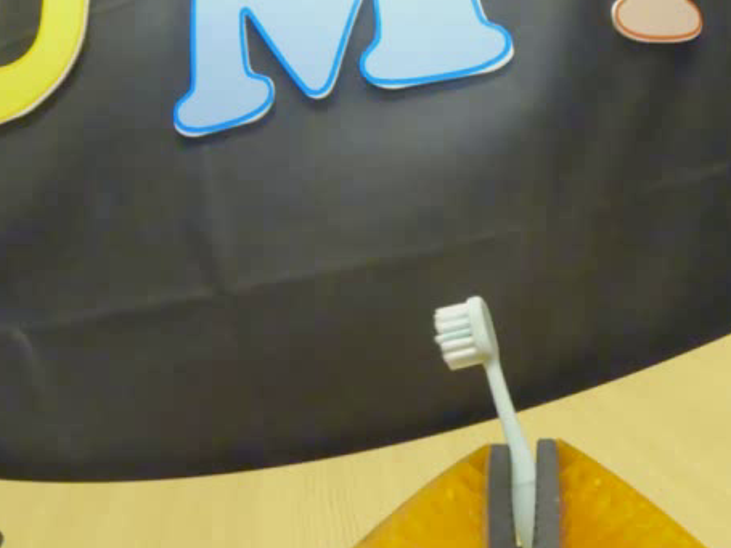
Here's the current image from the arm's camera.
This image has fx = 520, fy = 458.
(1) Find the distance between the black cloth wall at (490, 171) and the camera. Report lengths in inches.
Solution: about 22.8 in
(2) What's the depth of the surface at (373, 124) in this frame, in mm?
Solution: about 563 mm
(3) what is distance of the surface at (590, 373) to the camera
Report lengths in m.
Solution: about 0.632 m
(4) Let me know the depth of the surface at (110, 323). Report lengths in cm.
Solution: about 59.0 cm
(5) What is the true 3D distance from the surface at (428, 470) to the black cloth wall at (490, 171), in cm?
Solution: about 38.1 cm
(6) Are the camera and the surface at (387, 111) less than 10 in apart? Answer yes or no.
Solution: no
